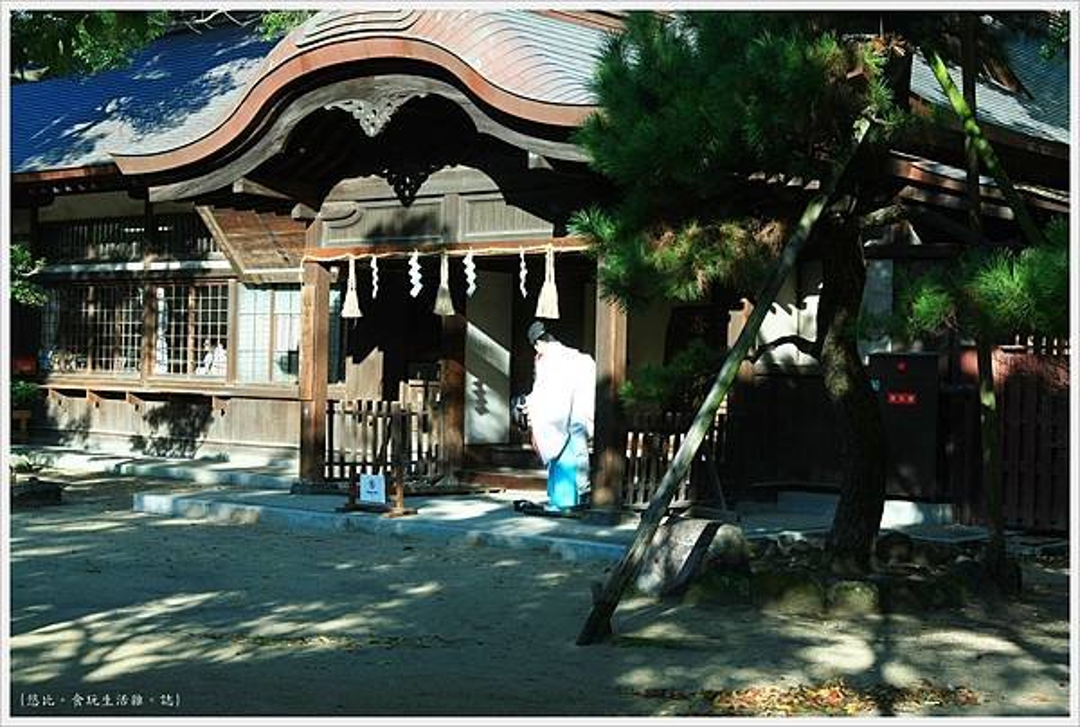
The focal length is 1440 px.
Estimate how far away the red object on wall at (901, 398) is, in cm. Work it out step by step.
Endpoints: (885, 398), (917, 399)
Actual size ≈ 27.1 cm
Size in pixels = √((917 - 885)² + (399 - 398)²) = 32 px
Depth = focal length × actual size / size in pixels = 1440 × 27.1 / 32 = 1219.5 cm
